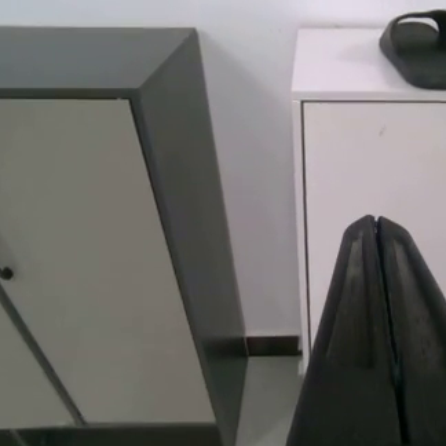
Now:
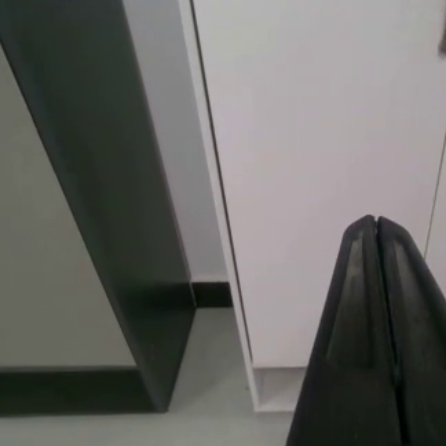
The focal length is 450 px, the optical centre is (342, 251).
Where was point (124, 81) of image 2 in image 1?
[214, 151]
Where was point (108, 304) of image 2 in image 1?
[191, 346]
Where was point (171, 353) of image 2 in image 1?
[230, 400]
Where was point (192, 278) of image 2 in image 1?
[246, 333]
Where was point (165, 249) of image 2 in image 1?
[230, 300]
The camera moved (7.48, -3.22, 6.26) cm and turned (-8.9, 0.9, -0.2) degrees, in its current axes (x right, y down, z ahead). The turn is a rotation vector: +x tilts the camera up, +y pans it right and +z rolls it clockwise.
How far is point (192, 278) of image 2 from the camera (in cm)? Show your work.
Match in image 1: (246, 333)
Lens distortion: small
Corrected for the turn = (246, 333) rotated by (8.9, -0.9, 0.2) degrees = (240, 262)
Shift in x = 240 − 192 = 48 px
Pixels from centre = 240 − 342 = -102 px
Depth = (focal length × move right − pixels from centre × move ahead) ÷ shift = (450 × 7.48 − (-102) × 6.26) ÷ 48 = (3366 − (-638.52)) ÷ 48 = 4004.52 ÷ 48 = 83.4 cm
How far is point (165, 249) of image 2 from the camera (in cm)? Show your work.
Match in image 1: (230, 300)
Lens distortion: small
Corrected for the turn = (230, 300) rotated by (8.9, -0.9, 0.2) degrees = (223, 230)
Shift in x = 223 − 165 = 58 px
Pixels from centre = 223 − 342 = -119 px
Depth = (focal length × move right − pixels from centre × move ahead) ÷ shift = (450 × 7.48 − (-119) × 6.26) ÷ 58 = (3366 − (-744.94)) ÷ 58 = 4110.94 ÷ 58 = 70.9 cm
